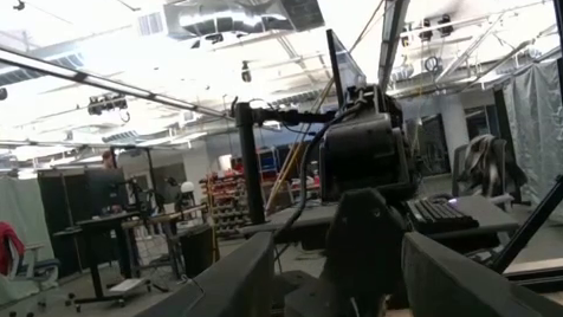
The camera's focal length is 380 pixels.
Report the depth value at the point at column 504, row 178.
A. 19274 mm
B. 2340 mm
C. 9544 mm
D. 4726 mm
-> B.
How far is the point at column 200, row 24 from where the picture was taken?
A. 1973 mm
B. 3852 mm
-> B.
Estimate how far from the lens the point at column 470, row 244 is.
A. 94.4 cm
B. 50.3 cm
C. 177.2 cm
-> A.
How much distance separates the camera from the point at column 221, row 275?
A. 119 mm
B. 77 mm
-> B.
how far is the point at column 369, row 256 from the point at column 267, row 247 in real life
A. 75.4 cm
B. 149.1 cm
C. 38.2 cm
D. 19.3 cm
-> D.
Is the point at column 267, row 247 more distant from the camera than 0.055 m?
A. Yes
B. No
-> A.
